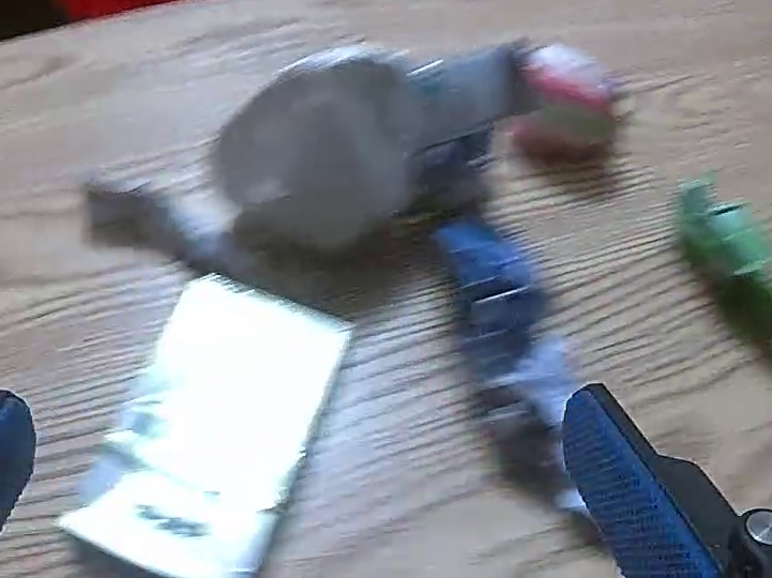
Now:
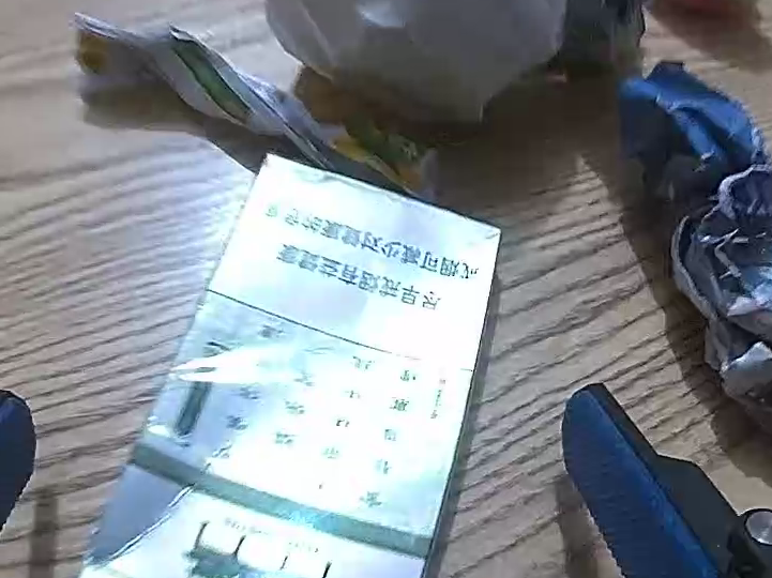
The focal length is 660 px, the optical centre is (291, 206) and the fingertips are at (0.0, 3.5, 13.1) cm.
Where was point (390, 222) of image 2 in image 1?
[276, 319]
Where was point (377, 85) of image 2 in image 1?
[282, 226]
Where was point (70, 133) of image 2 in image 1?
[74, 250]
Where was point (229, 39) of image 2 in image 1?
[189, 185]
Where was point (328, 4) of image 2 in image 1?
[244, 178]
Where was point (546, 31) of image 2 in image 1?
[390, 195]
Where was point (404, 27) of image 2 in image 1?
[291, 196]
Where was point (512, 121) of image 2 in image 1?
[382, 250]
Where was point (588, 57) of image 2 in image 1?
[436, 205]
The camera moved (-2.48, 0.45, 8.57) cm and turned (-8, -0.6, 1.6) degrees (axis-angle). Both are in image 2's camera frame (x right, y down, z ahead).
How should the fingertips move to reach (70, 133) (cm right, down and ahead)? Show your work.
In image 1: (74, 250)
Lens distortion: too large to triangulate
Depth by eye ≈ 18.3 cm
Right of the camera ≈ -6.4 cm
Down from the camera ≈ -2.1 cm
From the fingertips = (right, down, depth) - fingertips = (-6.4, -2.1, 18.3) - (0.0, 3.5, 13.1) = (-6.4, -5.6, 5.2) cm
If I closed now, would that point be between the fingertips? no
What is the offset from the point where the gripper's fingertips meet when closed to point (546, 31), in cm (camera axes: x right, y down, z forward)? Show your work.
In image 1: (390, 195)
Lens distortion: too large to triangulate
Depth by eye ≈ 14.8 cm
Right of the camera ≈ 6.2 cm
Down from the camera ≈ -4.3 cm
From the fingertips = (right, down, depth) - fingertips = (6.2, -4.3, 14.8) - (0.0, 3.5, 13.1) = (6.2, -7.8, 1.7) cm
If I closed now, would that point be between the fingertips? no
